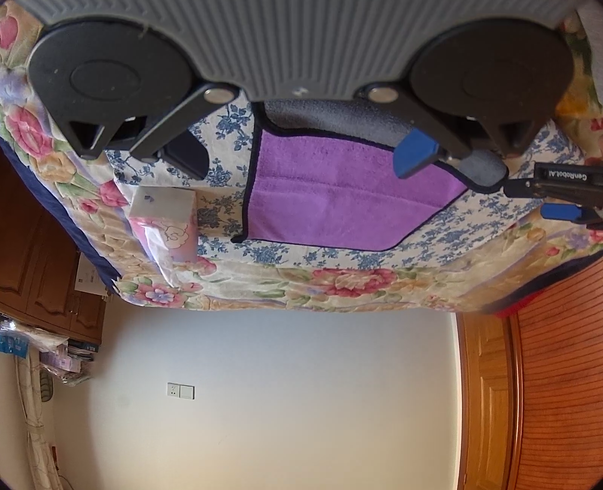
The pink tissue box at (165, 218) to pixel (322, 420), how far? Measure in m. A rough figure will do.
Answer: Approximately 1.6 m
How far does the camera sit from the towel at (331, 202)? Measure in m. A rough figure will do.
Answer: Approximately 0.4 m
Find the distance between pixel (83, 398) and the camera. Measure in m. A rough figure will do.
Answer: Approximately 1.2 m
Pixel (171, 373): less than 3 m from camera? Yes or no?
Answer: Yes
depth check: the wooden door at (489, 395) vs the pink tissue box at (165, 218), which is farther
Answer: The wooden door
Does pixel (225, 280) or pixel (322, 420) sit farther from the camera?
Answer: Pixel (322, 420)
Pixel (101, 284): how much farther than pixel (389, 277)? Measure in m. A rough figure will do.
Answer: Approximately 0.5 m
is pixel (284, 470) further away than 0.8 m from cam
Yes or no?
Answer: Yes
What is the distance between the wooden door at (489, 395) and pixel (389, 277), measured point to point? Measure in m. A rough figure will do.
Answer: Approximately 1.5 m
